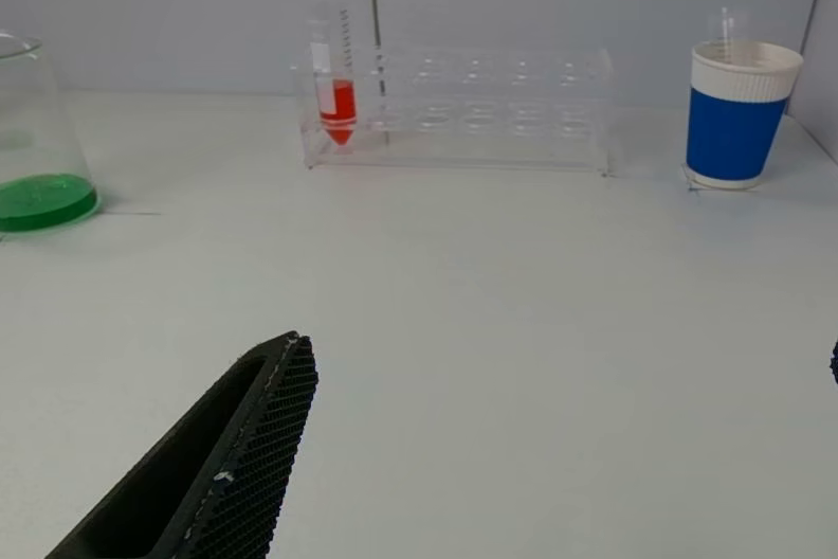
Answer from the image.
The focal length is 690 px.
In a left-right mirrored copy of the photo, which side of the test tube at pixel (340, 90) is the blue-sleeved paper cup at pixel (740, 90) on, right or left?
left
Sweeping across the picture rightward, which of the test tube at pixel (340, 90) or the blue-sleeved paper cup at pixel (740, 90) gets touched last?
the blue-sleeved paper cup
